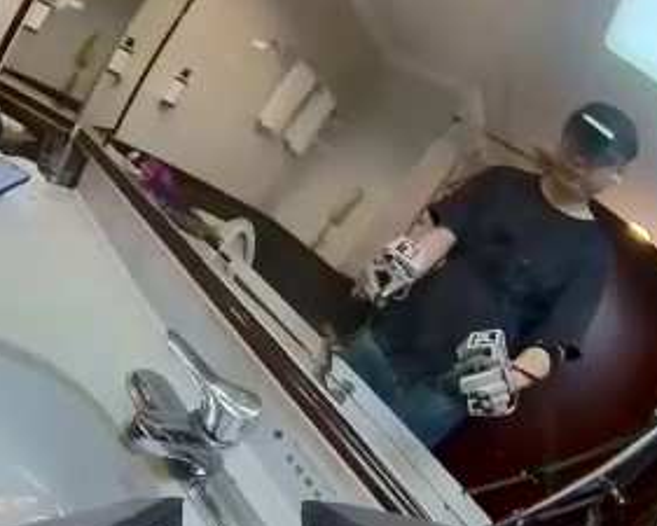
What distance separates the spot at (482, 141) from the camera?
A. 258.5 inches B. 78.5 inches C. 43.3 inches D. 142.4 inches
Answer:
B. 78.5 inches
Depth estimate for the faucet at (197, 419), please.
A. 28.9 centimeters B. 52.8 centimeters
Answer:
A. 28.9 centimeters
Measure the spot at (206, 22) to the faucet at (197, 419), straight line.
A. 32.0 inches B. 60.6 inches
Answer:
B. 60.6 inches
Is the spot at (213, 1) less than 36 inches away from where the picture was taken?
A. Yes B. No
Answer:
B. No
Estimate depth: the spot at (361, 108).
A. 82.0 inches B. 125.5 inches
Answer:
A. 82.0 inches
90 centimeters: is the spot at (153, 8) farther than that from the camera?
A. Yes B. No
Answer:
A. Yes
